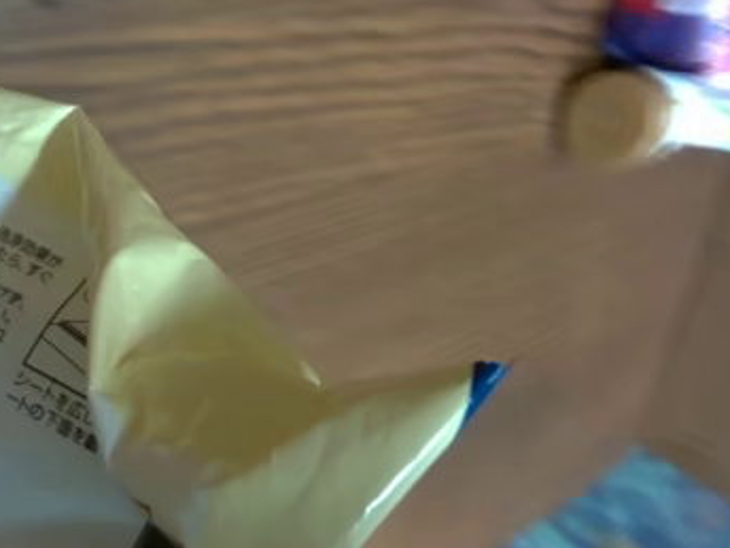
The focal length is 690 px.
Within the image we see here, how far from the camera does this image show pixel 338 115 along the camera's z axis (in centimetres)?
28.2

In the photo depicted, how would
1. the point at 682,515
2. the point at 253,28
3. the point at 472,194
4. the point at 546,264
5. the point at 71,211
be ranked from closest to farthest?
1. the point at 71,211
2. the point at 253,28
3. the point at 472,194
4. the point at 546,264
5. the point at 682,515

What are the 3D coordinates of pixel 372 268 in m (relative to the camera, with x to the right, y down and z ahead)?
(0.002, -0.003, 0.335)

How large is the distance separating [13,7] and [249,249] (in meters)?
0.128

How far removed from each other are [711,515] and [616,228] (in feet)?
1.102

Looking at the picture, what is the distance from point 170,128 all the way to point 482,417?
0.316 m

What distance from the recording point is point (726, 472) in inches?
25.16

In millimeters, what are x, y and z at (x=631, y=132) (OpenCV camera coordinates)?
(130, -71, 372)

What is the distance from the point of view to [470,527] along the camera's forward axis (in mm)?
533

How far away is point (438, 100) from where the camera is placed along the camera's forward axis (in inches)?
12.60

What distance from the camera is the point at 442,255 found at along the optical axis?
1.212 ft

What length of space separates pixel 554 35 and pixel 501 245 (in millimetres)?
113

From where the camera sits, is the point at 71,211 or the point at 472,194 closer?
the point at 71,211

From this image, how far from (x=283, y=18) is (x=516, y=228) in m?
0.209

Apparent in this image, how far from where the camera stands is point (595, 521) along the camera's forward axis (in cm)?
76.9

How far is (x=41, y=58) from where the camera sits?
19.0cm

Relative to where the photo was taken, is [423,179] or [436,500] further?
[436,500]

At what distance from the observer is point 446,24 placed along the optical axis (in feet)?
1.001

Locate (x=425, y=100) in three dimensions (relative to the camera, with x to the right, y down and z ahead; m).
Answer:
(0.025, -0.077, 0.314)

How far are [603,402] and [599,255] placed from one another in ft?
0.549

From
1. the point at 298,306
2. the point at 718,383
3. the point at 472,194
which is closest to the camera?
the point at 298,306

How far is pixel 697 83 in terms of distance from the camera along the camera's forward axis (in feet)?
1.255
